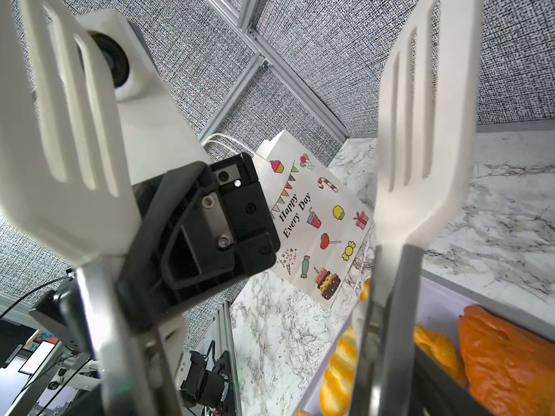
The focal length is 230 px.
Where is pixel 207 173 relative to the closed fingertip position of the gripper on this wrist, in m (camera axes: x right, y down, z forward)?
(-0.035, -0.064, 0.022)

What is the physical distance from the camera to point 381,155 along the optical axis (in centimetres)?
10.0

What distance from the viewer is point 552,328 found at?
0.771 ft

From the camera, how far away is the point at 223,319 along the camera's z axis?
814 millimetres

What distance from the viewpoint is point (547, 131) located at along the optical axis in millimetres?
327

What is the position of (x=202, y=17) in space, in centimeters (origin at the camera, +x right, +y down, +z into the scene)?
(-22.5, -53.5, 68.1)

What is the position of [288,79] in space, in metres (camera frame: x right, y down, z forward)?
(0.036, -0.407, 0.769)

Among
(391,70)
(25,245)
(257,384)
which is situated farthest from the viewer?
(25,245)

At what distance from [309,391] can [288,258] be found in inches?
8.43

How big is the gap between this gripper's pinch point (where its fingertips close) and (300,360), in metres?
0.434

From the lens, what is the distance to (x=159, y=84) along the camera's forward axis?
12.0cm

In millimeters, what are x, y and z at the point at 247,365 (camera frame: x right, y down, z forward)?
(-73, 361, 585)

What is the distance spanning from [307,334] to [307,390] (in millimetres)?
89

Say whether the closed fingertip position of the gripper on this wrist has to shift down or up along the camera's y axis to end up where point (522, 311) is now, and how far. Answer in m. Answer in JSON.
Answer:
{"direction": "down", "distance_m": 0.059}

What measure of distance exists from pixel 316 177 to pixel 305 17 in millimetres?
367

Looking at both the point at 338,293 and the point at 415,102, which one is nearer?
the point at 415,102

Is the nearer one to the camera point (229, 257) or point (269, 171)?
point (229, 257)

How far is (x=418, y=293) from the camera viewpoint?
0.065 m

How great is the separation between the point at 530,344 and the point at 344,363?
0.210m

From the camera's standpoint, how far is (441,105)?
0.065 meters

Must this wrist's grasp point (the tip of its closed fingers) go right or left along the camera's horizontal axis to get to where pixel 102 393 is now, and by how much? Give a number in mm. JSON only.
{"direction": "left", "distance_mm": 44}

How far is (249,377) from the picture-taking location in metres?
0.556

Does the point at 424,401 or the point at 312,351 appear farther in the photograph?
the point at 312,351

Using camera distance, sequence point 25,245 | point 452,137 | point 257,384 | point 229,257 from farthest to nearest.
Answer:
point 25,245, point 257,384, point 229,257, point 452,137

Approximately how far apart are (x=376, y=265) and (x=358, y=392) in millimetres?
35

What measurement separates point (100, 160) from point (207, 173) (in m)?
0.050

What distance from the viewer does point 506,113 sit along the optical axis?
0.393m
